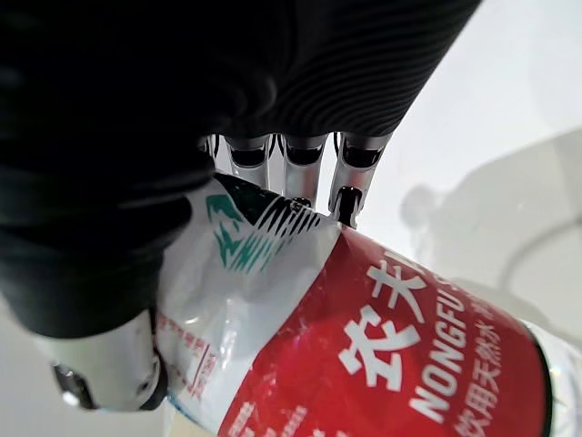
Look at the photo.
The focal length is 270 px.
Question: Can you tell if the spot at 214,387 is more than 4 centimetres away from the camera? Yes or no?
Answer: Yes.

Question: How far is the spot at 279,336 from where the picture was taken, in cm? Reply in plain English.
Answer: In this image, the depth of the spot at 279,336 is roughly 7.1 centimetres.

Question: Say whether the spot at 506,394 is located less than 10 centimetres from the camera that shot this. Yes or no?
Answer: Yes.

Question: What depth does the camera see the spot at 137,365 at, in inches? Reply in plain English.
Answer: The spot at 137,365 is at a depth of 2.7 inches.

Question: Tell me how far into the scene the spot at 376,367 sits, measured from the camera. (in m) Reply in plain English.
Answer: The spot at 376,367 sits 0.066 metres from the camera.

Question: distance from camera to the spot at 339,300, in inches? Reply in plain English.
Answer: In this image, the depth of the spot at 339,300 is roughly 2.9 inches.

